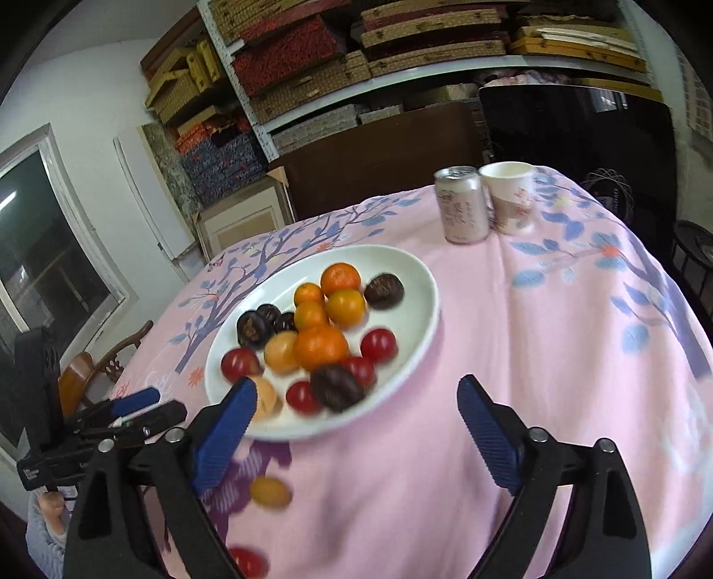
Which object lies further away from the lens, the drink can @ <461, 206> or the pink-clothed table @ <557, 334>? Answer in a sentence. Of the drink can @ <461, 206> and the pink-clothed table @ <557, 334>, the more remote from the camera is the drink can.
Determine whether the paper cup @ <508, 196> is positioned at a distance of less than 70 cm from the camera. yes
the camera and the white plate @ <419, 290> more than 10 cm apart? yes
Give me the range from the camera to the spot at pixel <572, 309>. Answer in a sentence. The distance from the camera to the spot at pixel <572, 309> is 18.5 cm.
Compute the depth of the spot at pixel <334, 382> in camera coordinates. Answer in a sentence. The distance from the camera to the spot at pixel <334, 382> is 17.8 cm.
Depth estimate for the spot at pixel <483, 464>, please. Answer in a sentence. The spot at pixel <483, 464> is at a depth of 14.0 cm.
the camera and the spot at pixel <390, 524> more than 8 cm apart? yes
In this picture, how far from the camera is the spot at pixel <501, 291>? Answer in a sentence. The camera sees the spot at pixel <501, 291> at a depth of 24.6 cm.
